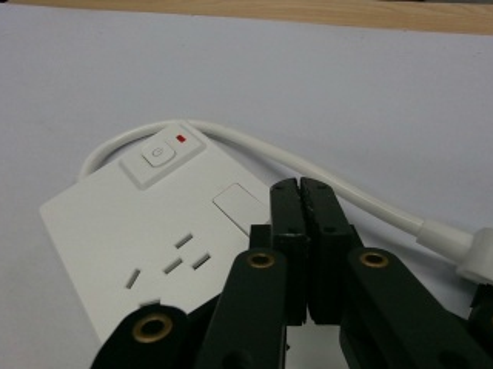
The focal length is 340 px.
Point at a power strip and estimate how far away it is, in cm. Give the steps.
Position in the image: (148, 223)
Edges: (74, 284), (249, 174)
Size in pixels = √((249 − 74)² + (284 − 174)²) = 207 px
Actual size ≈ 8.2 cm
Distance from the camera = focal length × actual size ÷ size in pixels = 340 × 8.2 ÷ 207 = 13.5 cm
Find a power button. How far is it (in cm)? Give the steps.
Position in the image: (159, 152)
Edges: (148, 162), (166, 144)
Size in pixels = √((166 − 148)² + (162 − 144)²) = 25 px
Actual size ≈ 1.2 cm
Distance from the camera = focal length × actual size ÷ size in pixels = 340 × 1.2 ÷ 25 = 16.3 cm
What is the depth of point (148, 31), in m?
0.33
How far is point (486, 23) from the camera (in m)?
0.29
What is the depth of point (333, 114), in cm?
20.7
